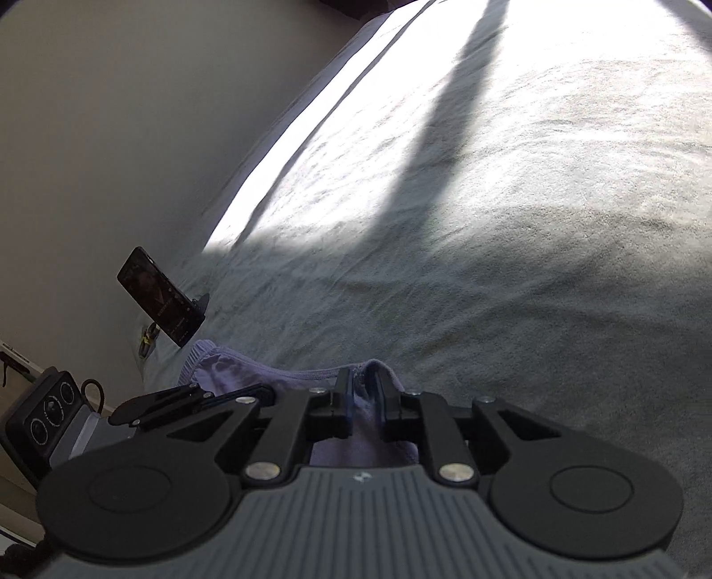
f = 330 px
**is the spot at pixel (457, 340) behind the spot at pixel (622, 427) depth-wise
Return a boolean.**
true

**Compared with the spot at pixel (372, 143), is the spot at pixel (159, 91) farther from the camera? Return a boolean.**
true

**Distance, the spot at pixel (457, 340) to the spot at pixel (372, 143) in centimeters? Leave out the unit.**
28.1

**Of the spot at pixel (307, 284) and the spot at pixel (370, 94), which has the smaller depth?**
spot at pixel (307, 284)

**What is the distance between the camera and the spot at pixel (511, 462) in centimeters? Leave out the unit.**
5.6

